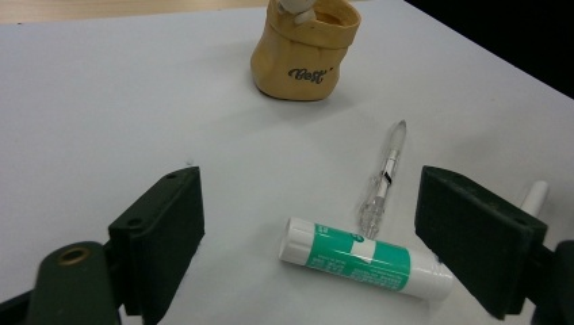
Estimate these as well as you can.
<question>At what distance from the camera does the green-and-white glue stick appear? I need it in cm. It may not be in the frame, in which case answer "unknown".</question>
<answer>16.1</answer>
